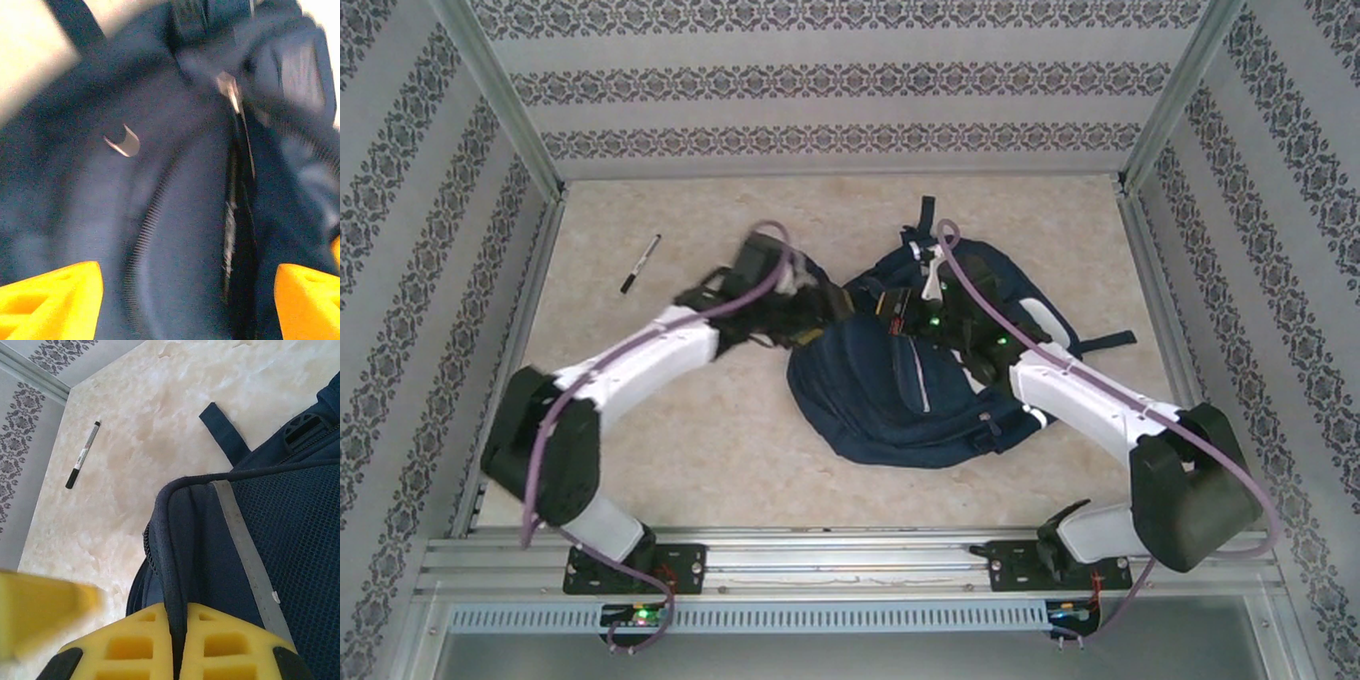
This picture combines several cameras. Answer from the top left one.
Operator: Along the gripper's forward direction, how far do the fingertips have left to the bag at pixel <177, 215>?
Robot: 10.4 centimetres from the fingertips.
